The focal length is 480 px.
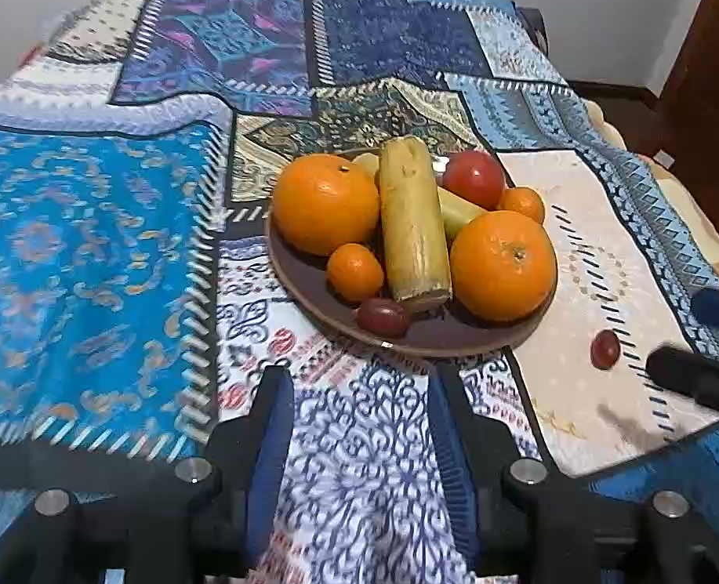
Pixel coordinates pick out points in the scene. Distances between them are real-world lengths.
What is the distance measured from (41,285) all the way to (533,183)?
38.7cm

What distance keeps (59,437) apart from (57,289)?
93 millimetres

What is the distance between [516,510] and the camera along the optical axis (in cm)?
7.2

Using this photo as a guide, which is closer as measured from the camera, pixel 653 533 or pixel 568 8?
pixel 653 533

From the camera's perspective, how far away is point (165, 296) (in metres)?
0.263

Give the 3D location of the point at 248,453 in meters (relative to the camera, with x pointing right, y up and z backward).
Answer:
(-0.022, -0.032, -0.089)

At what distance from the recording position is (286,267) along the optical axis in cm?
28.0

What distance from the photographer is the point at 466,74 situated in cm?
50.1

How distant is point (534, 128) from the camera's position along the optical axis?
1.565 ft

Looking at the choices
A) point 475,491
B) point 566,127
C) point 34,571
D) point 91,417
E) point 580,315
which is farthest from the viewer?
point 566,127

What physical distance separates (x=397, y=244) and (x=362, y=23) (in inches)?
15.47

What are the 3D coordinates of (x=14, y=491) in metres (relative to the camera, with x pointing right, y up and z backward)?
(-0.169, -0.102, -0.178)

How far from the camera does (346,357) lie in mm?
266

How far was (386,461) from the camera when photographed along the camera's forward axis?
22.9cm

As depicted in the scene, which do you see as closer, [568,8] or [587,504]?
[587,504]

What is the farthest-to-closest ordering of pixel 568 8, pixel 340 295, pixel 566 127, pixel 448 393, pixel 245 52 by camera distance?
1. pixel 568 8
2. pixel 566 127
3. pixel 245 52
4. pixel 340 295
5. pixel 448 393

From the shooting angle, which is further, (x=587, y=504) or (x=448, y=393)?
(x=448, y=393)

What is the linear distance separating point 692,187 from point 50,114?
2.257 meters

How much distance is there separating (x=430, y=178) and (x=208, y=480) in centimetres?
23.7

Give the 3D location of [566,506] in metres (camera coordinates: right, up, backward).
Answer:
(0.033, -0.036, -0.068)

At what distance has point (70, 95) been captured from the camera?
1.165 ft

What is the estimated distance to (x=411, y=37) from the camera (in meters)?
0.497

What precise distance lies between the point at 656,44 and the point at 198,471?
2.420 m
